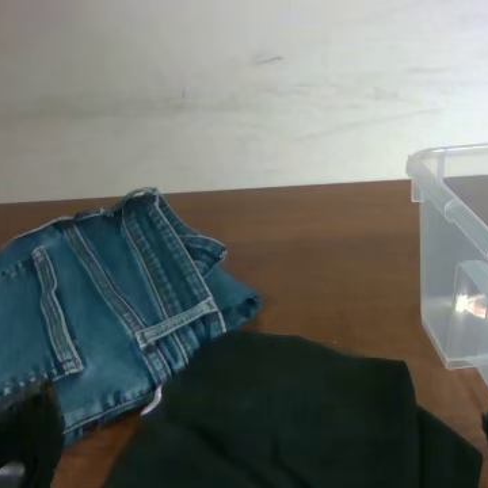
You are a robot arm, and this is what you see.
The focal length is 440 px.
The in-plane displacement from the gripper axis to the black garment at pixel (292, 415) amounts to 0.8 centimetres to the right and 12.5 centimetres down.
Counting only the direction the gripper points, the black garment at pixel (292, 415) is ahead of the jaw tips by 11.1 centimetres.
